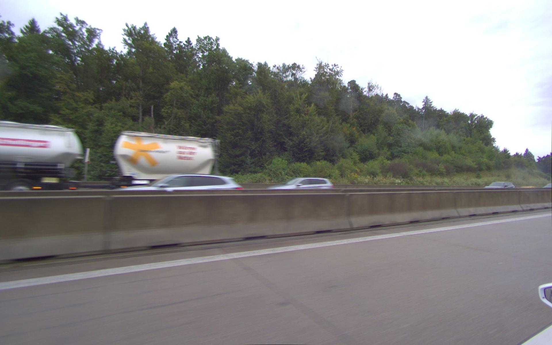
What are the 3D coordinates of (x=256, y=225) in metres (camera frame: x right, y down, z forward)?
(-0.52, 1.18, 6.80)

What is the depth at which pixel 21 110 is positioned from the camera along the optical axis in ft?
147

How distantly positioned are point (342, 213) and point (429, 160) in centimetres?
5354

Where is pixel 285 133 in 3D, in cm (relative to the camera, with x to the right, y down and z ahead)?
(176, -943, 6706)

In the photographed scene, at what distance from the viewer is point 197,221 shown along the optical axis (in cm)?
609

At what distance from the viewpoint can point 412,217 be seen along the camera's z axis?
973 centimetres

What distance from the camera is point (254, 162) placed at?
51.0m

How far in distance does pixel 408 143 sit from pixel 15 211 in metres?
77.2

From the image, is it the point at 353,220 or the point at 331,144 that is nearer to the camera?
the point at 353,220

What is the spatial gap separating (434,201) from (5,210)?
1195 cm

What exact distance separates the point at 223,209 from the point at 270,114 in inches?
1936

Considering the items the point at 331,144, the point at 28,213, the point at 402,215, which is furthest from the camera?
the point at 331,144

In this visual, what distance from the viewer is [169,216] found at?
5863mm

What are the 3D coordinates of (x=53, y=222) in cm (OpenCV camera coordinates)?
(-390, 80, 492)

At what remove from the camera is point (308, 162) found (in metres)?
51.3

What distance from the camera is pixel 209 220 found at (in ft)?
20.6

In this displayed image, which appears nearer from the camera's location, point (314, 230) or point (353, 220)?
point (314, 230)

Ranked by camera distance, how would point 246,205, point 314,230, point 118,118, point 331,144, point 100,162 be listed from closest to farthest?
point 246,205
point 314,230
point 100,162
point 118,118
point 331,144

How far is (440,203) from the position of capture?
35.9ft

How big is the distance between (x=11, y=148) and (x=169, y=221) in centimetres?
1235

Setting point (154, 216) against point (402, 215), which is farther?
point (402, 215)

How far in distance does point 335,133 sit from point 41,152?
5076 centimetres

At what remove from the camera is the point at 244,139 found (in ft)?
165
